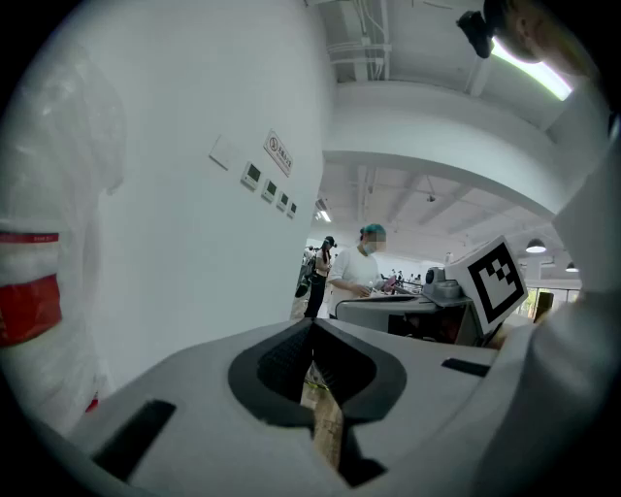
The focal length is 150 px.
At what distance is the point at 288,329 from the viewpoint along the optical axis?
0.089 m

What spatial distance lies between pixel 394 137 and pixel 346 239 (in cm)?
424.7

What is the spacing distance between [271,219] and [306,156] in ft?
1.888

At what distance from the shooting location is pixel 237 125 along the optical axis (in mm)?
401

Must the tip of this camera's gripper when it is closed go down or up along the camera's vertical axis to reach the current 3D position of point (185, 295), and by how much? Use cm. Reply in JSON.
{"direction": "down", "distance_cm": 9.5}

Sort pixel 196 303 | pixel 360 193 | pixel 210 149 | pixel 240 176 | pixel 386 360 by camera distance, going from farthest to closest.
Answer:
pixel 360 193, pixel 240 176, pixel 196 303, pixel 210 149, pixel 386 360

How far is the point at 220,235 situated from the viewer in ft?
1.536

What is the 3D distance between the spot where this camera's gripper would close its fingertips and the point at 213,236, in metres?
0.477

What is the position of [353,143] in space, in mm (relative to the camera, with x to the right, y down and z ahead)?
(408, -956, 1135)

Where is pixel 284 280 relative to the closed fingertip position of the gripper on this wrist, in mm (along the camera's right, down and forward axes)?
(-177, 172, 895)

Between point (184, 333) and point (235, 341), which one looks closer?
point (235, 341)

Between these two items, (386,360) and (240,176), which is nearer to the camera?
(386,360)

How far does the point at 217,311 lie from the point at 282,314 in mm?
649

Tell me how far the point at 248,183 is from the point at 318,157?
87.9 cm

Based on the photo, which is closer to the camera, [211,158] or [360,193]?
[211,158]

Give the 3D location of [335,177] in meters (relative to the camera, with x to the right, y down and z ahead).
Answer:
(0.671, -1.801, 3.471)

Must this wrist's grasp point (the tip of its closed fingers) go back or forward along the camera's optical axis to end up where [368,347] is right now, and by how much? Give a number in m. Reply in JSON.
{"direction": "back", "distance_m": 0.044}

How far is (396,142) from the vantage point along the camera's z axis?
1009 millimetres

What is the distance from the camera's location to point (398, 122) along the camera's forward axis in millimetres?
1020

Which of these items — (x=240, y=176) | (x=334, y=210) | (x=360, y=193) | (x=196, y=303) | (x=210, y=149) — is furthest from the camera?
(x=334, y=210)

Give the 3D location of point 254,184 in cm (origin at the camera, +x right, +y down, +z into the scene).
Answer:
(-22.8, -26.7, 57.0)

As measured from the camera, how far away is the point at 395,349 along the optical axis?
0.197ft

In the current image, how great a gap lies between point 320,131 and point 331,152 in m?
0.218

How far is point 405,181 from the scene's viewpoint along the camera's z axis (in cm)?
278.0

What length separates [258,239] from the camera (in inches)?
26.39

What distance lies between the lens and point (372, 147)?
1077 millimetres

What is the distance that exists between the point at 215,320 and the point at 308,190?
3.328 feet
